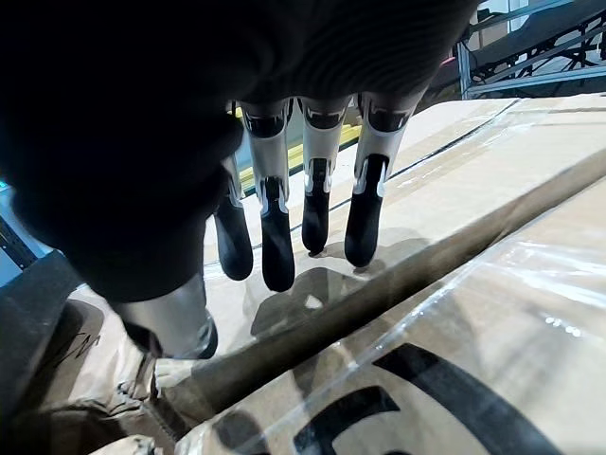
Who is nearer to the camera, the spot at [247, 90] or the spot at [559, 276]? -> spot at [247, 90]
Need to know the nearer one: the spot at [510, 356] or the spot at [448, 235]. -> spot at [510, 356]
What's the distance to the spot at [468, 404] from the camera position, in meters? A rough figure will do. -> 0.07
